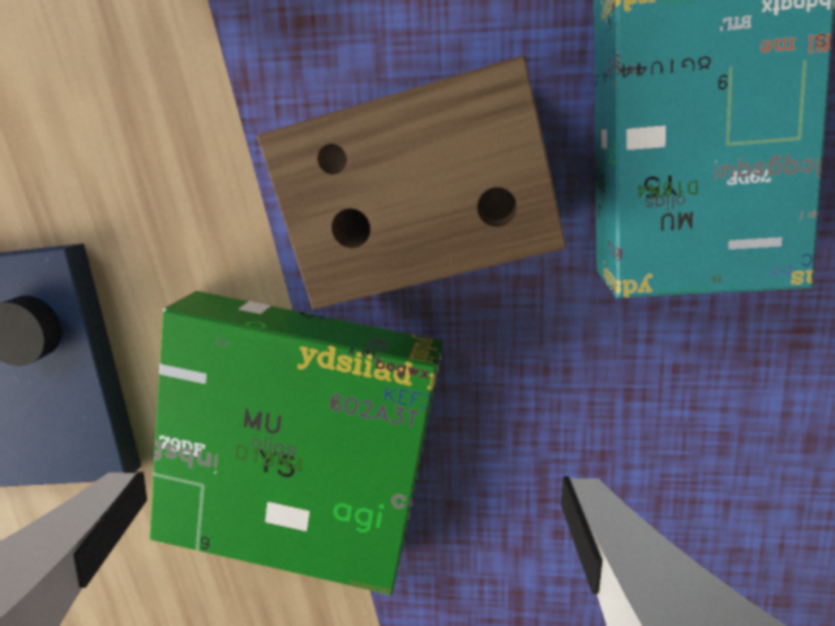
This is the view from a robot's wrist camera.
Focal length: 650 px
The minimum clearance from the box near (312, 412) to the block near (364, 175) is 16 millimeters.
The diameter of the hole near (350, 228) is 10 millimeters.
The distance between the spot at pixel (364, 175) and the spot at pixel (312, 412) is 79 millimeters.
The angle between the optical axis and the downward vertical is 17°.
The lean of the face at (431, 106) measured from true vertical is 90°.
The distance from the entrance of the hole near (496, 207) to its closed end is 12 millimeters.
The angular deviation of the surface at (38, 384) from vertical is 90°.
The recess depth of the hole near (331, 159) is 5 millimeters.
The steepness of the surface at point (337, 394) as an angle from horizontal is 0°.
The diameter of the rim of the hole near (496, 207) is 9 millimeters.
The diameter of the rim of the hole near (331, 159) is 7 millimeters.
